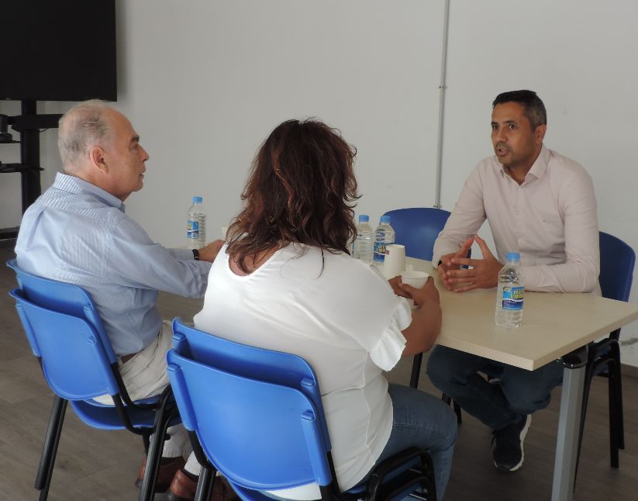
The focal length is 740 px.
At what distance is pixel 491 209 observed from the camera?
2994 mm

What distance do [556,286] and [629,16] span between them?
5.83 feet

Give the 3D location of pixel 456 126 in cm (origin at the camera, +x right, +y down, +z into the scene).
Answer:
(77, -70, 418)

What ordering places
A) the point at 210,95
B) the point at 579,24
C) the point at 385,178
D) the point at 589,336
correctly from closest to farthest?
the point at 589,336, the point at 579,24, the point at 385,178, the point at 210,95

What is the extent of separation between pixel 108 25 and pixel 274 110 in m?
1.84

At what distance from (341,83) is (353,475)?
11.2 ft

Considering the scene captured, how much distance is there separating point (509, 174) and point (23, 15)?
4209mm

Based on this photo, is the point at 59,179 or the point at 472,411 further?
the point at 472,411

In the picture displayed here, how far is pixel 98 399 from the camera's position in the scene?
2.20 m

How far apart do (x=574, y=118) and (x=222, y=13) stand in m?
2.75

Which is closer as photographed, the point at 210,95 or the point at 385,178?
the point at 385,178

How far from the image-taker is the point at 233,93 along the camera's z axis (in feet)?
17.6

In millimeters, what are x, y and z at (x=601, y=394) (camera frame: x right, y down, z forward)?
(1349, 686, 3535)

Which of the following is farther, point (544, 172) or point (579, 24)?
point (579, 24)

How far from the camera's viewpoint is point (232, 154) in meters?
5.46

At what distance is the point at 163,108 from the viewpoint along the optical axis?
233 inches

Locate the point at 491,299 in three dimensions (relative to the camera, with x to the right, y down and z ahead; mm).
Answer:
(535, 153, 2305)

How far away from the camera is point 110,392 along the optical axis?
204cm

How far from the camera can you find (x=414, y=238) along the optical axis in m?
3.27

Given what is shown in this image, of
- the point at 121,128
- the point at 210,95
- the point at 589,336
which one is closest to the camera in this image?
the point at 589,336

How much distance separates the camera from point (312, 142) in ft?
5.45

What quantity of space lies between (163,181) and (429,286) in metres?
4.29

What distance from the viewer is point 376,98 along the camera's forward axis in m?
4.52
